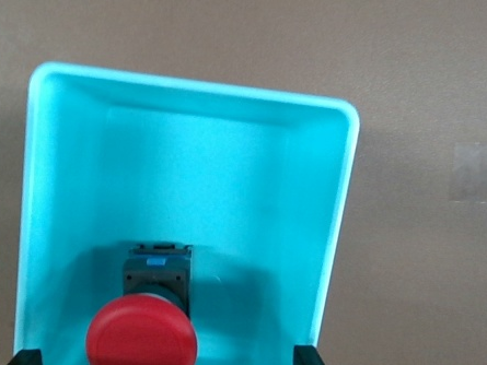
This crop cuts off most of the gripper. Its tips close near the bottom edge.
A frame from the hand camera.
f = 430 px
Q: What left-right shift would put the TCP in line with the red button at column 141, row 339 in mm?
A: 8 mm to the left
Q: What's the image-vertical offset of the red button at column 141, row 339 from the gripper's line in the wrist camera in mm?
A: 16 mm up
